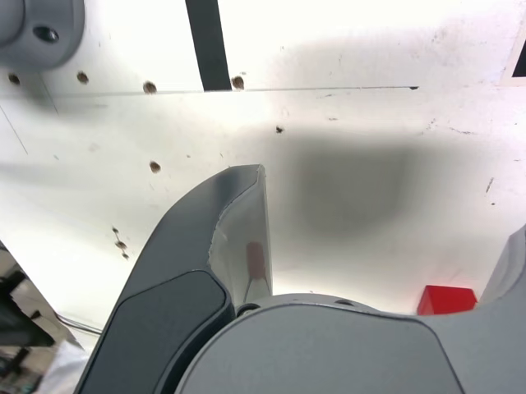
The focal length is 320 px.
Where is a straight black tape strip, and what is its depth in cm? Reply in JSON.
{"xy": [209, 45], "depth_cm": 20.2}
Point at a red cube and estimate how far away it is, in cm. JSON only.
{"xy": [448, 299], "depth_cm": 28.0}
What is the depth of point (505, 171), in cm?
21.8
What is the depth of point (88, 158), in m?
0.274
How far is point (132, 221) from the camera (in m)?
0.311
